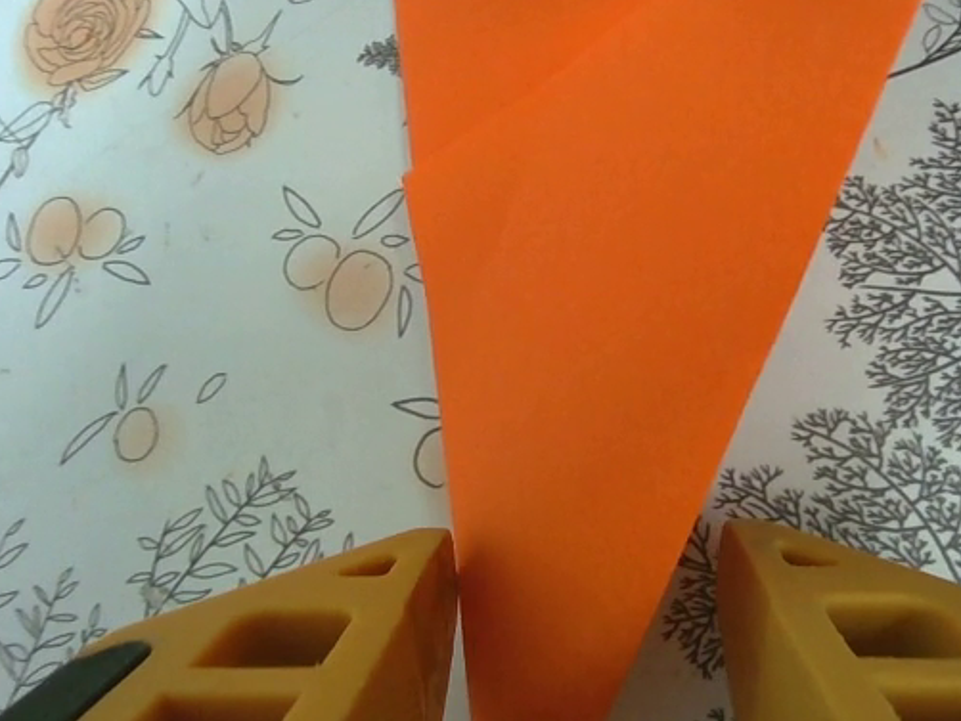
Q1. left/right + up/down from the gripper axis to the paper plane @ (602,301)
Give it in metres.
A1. 0.002 meters right and 0.030 meters up

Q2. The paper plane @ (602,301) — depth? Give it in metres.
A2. 0.093 meters

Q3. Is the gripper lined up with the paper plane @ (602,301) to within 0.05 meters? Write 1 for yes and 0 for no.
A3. 1

